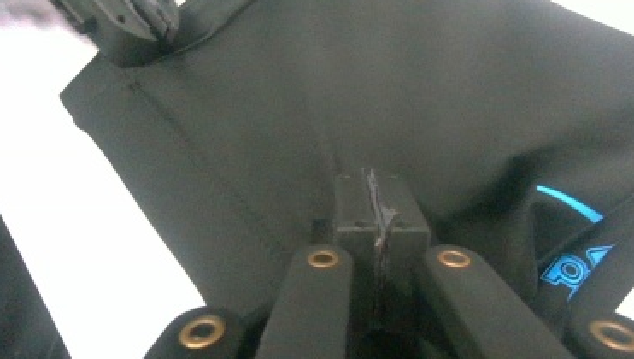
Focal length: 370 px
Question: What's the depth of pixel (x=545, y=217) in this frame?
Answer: 106 millimetres

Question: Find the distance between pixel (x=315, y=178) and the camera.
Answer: 147 millimetres

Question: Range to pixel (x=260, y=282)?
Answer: 116 millimetres

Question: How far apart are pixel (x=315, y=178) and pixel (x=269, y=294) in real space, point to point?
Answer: 51 millimetres

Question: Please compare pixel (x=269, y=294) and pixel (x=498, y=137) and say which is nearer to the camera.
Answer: Pixel (x=269, y=294)

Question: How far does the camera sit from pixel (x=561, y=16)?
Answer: 163 millimetres

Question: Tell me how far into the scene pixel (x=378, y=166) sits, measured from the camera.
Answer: 146 millimetres

